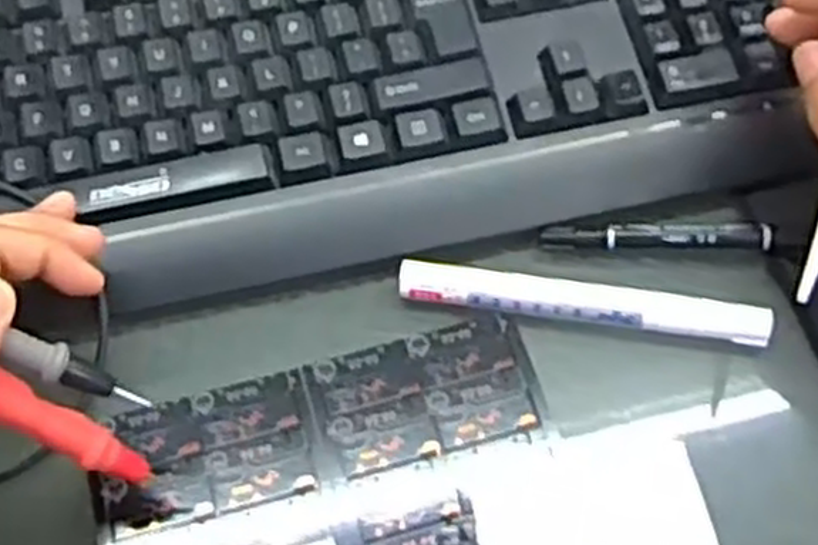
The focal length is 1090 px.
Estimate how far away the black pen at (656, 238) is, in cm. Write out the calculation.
Edges: (539, 237), (775, 237)
True span across the line of sight ~ 9.6 cm
Span in pixels = 775 - 539 = 236 px
Distance = focal length * true span / span in pixels = 1090 * 9.6 / 236 = 44.3 cm
